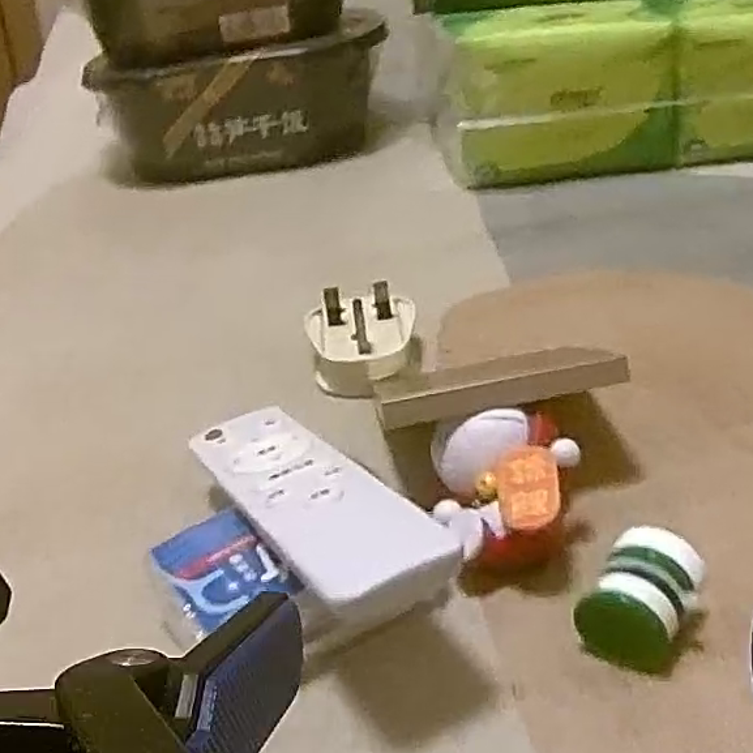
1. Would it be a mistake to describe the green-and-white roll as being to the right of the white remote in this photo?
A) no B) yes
A)
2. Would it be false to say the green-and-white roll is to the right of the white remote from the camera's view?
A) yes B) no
B)
